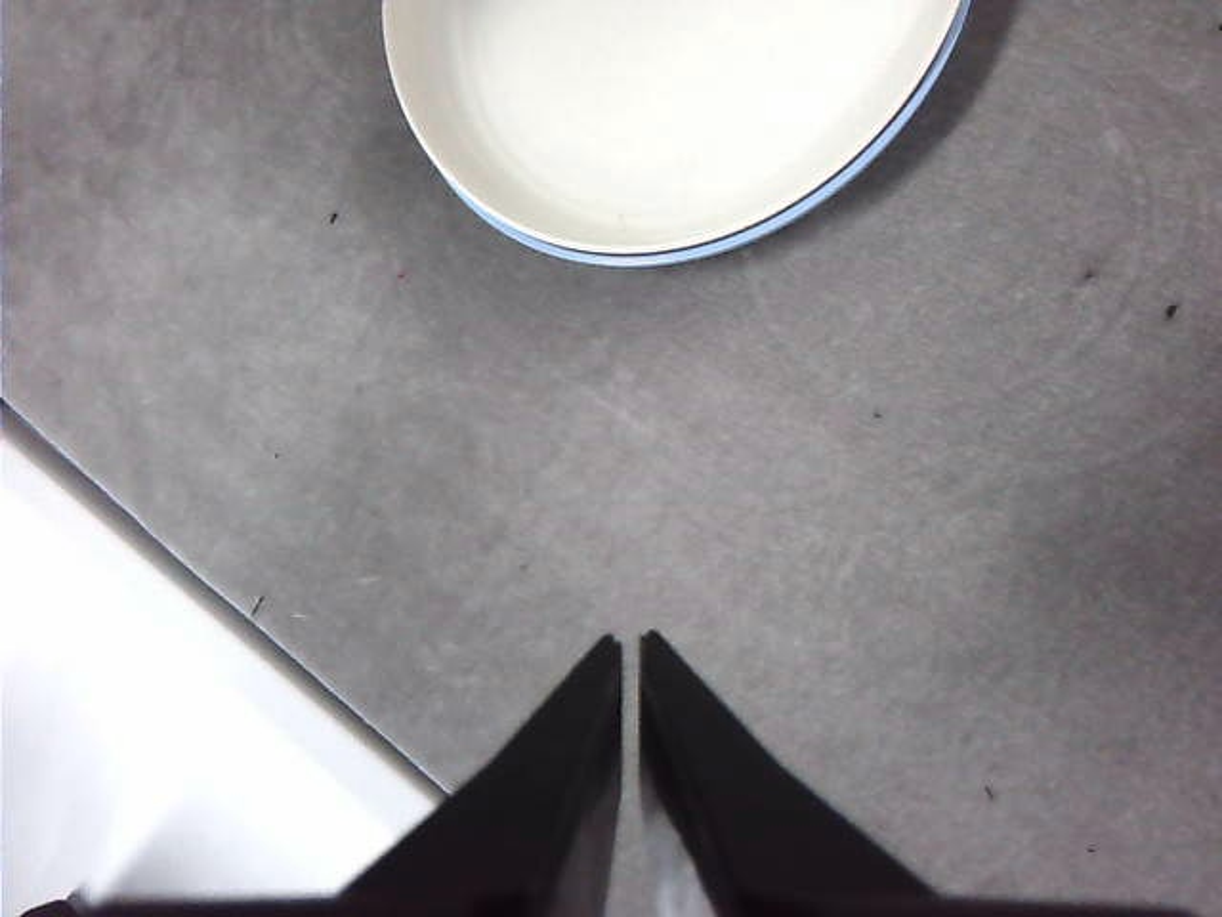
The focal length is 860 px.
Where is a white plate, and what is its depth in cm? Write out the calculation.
Location: (634, 132)
Opposite edges: (415, 131), (892, 131)
Apparent size = 892 - 415 = 477 px
True size ≈ 16.7 cm
Distance from the camera = focal length × true size / apparent size = 860 × 16.7 / 477 = 30.1 cm
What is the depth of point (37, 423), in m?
0.393
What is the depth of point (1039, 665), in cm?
25.0
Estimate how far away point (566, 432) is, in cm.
30.8
